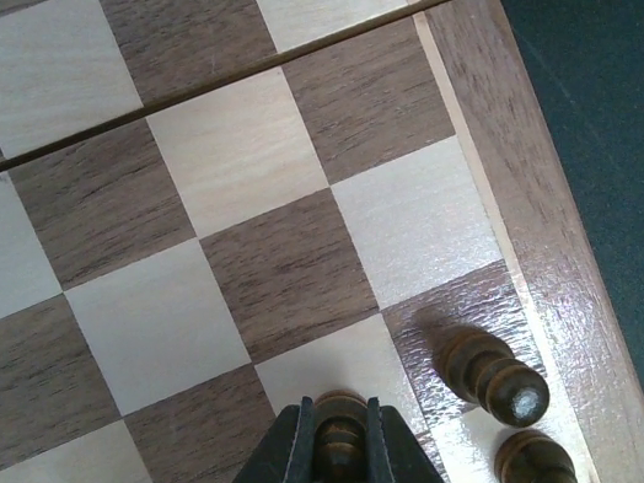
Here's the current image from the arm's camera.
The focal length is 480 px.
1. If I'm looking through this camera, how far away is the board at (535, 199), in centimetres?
10.9 centimetres
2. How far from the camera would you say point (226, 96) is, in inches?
4.1 inches
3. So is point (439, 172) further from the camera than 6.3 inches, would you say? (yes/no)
No
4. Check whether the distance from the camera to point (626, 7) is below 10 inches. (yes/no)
Yes
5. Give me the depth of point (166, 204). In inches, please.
4.1 inches
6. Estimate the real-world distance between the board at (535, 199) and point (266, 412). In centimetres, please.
7.7 centimetres
